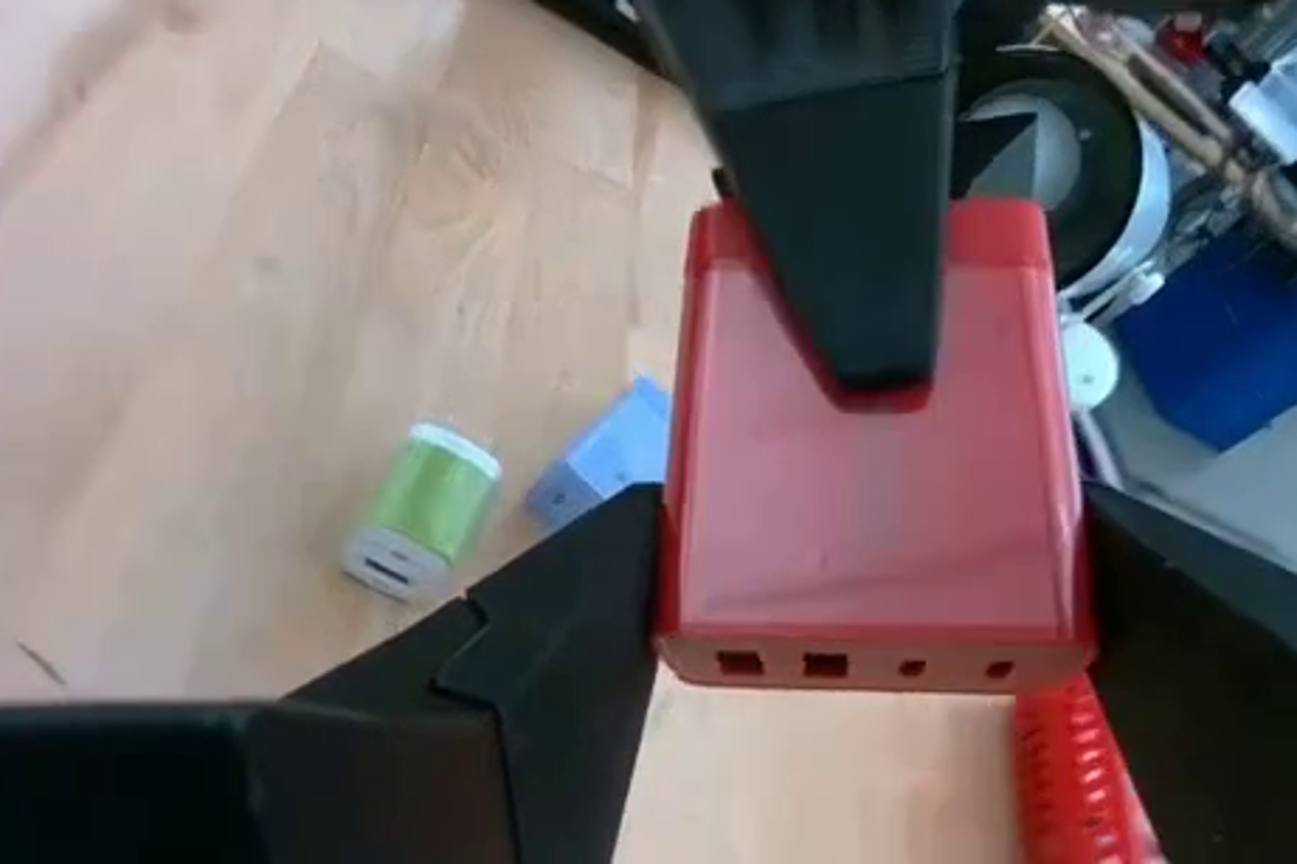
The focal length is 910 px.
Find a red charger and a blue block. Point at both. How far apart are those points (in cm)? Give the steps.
Red charger: at (870, 538), depth ≈ 8.9 cm
Blue block: at (614, 457), depth ≈ 27.3 cm
Difference across the image ≈ 5.8 cm
Depth difference = 27.3 - 8.9 = 18.4 cm
Total distance = sqrt(difference across the image^2 + depth difference^2) = sqrt(5.8^2 + 18.4^2) = 19.3 cm
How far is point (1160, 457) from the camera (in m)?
2.80
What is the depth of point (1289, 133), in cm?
239.1
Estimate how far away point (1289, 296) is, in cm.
273.7
